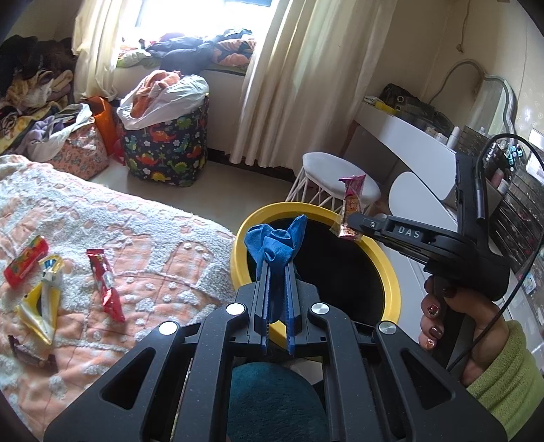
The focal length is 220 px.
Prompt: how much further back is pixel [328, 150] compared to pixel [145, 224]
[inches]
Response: 39.2 inches

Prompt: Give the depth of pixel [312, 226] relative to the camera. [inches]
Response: 15.6 inches

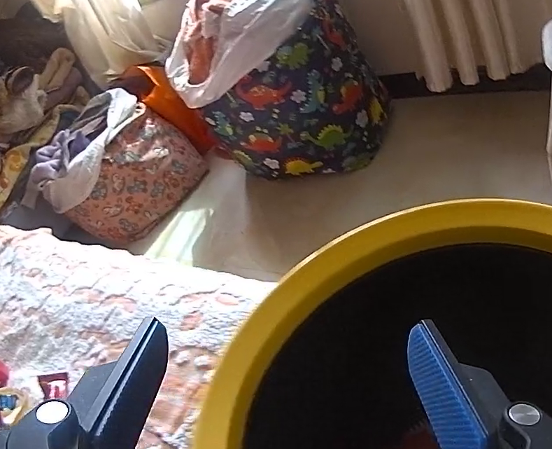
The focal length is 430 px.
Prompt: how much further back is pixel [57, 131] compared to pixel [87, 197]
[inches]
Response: 11.0 inches

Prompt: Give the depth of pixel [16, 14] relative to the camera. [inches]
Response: 67.1 inches

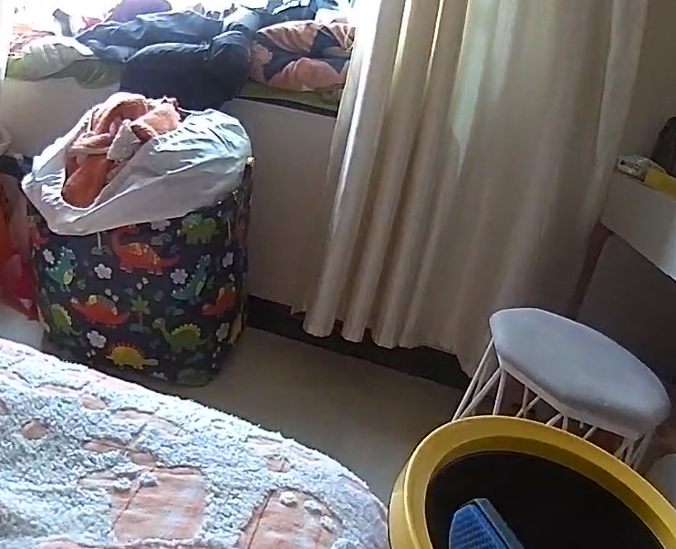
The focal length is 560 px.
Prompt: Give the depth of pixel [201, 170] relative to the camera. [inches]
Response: 43.2 inches

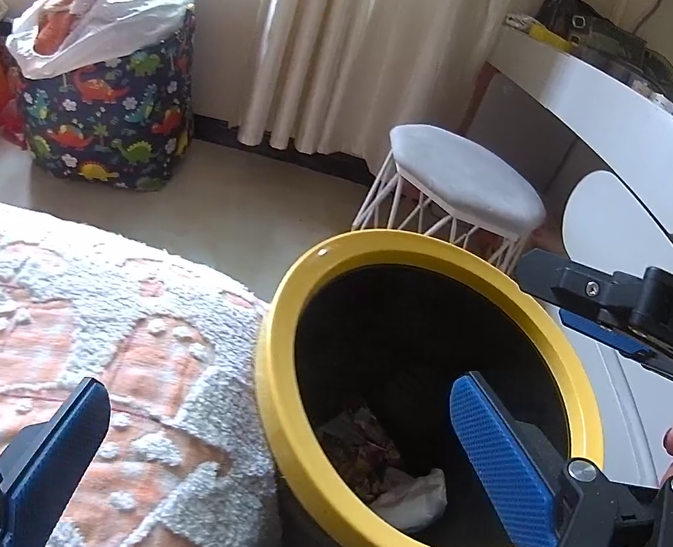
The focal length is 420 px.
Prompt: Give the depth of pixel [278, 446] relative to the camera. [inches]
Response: 7.4 inches

